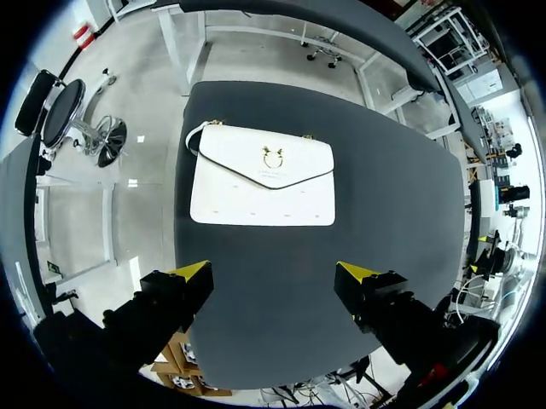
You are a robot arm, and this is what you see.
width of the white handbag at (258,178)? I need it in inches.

I'd put it at 5.0 inches.

